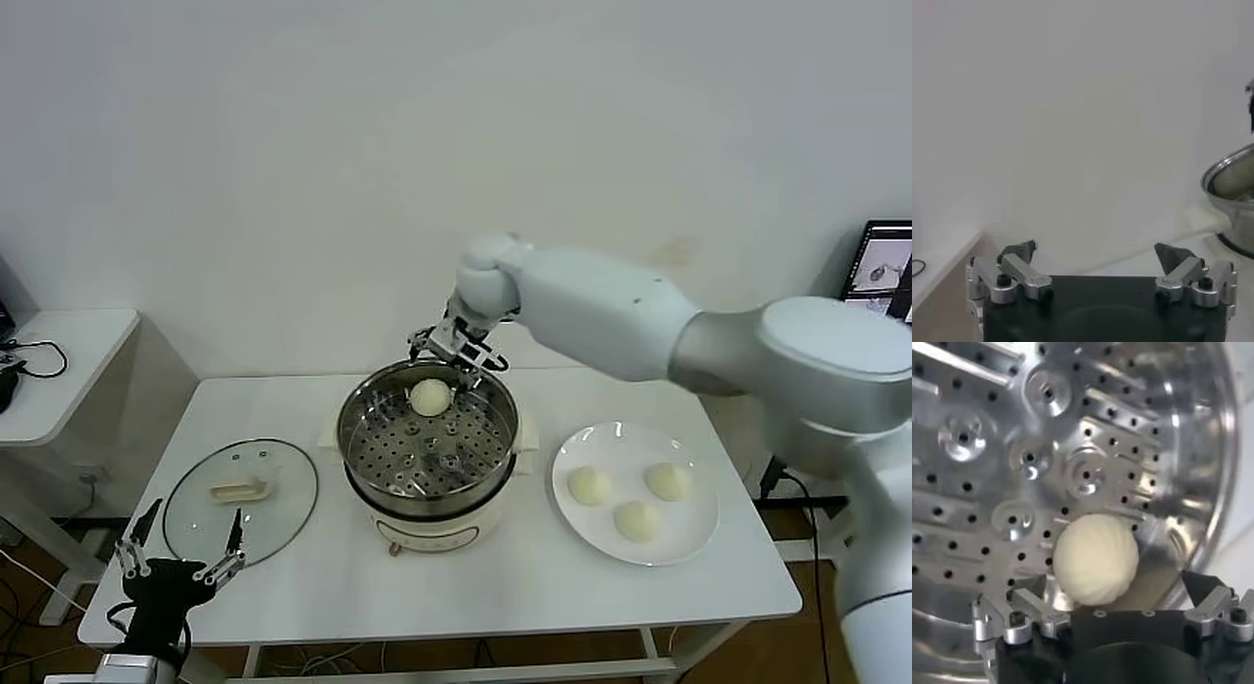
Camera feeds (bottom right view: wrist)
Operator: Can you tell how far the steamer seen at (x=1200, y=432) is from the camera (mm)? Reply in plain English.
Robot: The steamer seen at (x=1200, y=432) sits 285 mm from the camera.
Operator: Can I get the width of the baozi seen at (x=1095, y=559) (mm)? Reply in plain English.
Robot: The span of the baozi seen at (x=1095, y=559) from edge to edge is 72 mm.
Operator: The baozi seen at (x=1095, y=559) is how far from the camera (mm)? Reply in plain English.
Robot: As far as I can tell, the baozi seen at (x=1095, y=559) is 274 mm from the camera.
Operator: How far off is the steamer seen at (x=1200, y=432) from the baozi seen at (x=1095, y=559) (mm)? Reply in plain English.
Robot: The segment joining the baozi seen at (x=1095, y=559) and the steamer seen at (x=1200, y=432) has a length of 139 mm.
